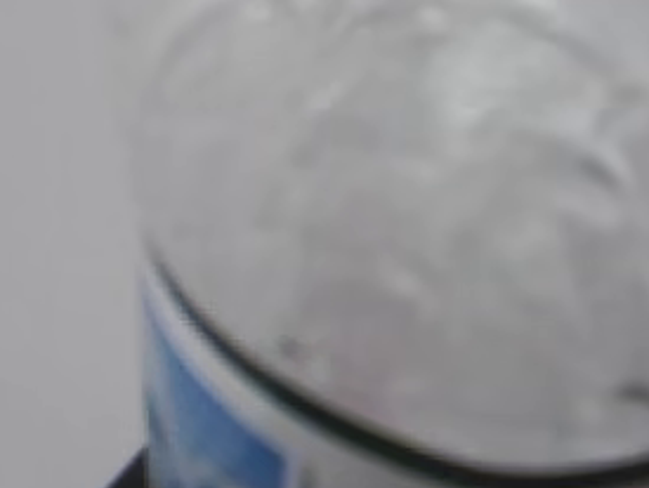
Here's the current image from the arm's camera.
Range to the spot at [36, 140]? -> 352 millimeters
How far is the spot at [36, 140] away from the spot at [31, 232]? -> 27 millimeters
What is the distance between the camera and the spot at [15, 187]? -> 351 millimeters
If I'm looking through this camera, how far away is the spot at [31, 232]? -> 351 millimeters
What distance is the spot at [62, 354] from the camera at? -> 352 millimeters
